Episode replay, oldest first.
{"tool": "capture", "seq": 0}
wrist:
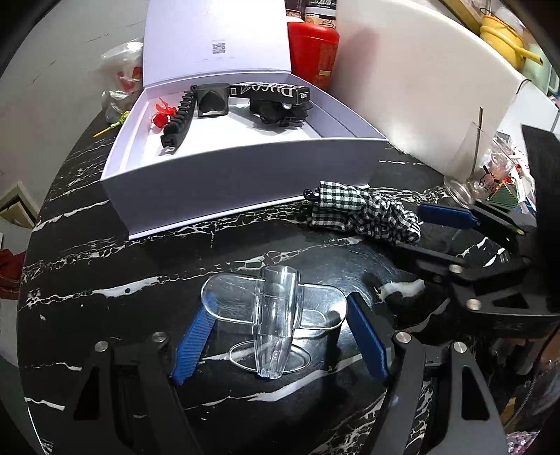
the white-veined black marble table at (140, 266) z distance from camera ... 12.8 cm.
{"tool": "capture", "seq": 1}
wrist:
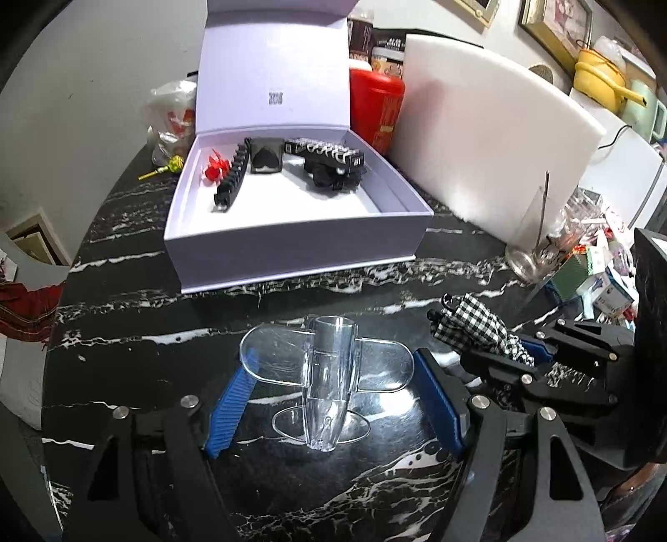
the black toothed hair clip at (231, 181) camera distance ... 25.1 cm.
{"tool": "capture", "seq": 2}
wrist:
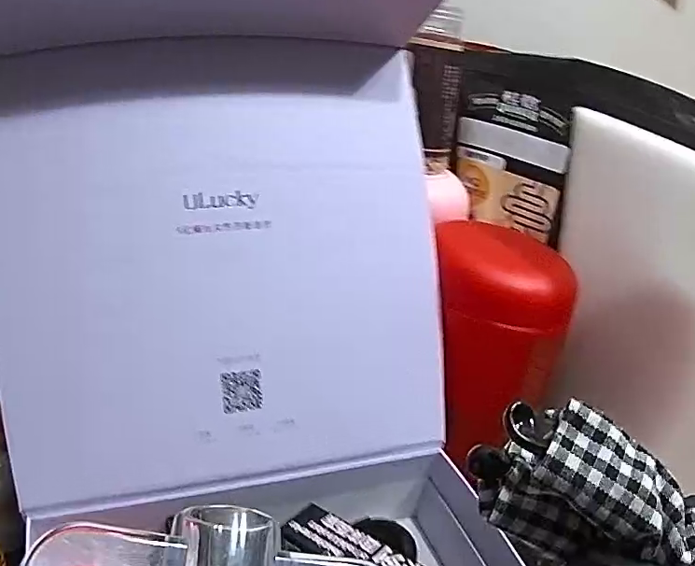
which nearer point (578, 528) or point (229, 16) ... Point (578, 528).
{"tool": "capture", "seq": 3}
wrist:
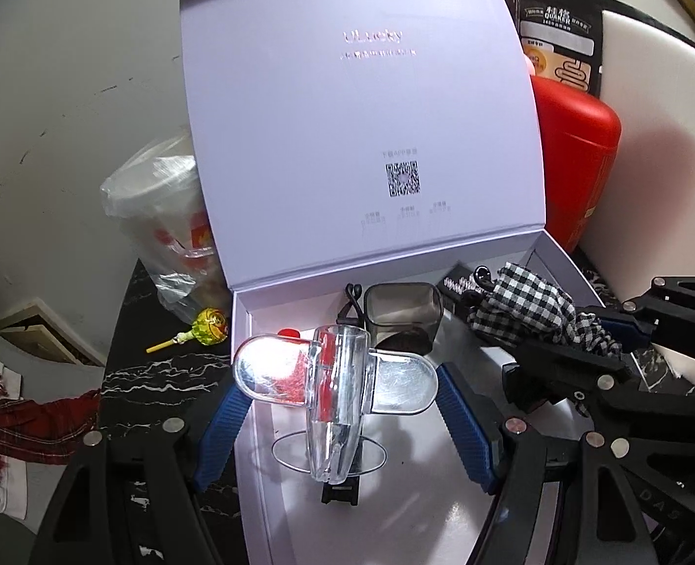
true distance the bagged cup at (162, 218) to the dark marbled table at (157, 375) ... 13.0 cm.
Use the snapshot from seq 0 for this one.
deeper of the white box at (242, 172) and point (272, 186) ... Point (272, 186).
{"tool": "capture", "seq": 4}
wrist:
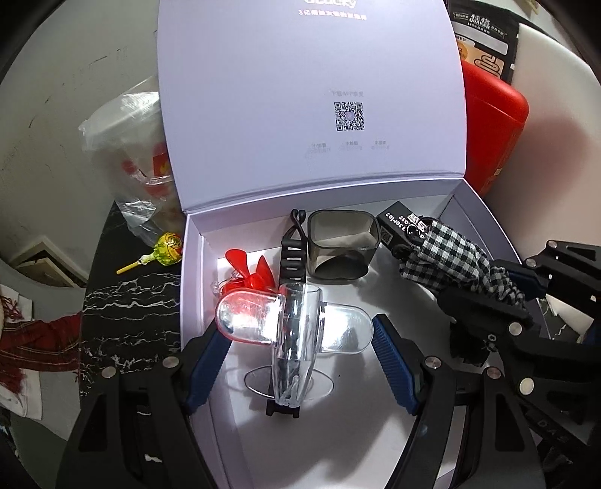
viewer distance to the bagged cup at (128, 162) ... 11.6 cm.
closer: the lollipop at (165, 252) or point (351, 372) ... Point (351, 372).
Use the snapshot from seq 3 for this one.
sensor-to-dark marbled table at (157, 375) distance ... 20.0 cm.
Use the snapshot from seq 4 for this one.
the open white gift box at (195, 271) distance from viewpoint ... 12.9 cm.
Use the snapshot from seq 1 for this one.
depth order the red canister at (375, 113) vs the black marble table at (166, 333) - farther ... The red canister.
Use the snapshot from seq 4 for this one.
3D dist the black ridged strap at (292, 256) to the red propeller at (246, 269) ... 3.1 cm.
